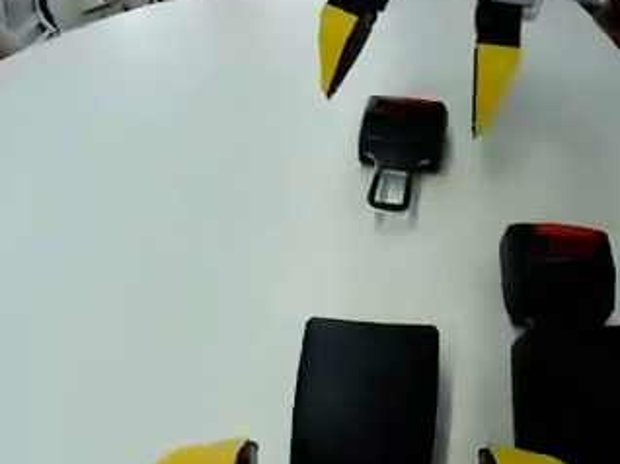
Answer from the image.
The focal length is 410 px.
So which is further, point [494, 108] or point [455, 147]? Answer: point [455, 147]
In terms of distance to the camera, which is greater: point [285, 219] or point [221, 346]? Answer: point [285, 219]
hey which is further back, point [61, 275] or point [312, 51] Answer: point [312, 51]
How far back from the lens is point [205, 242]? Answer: 22.8 cm
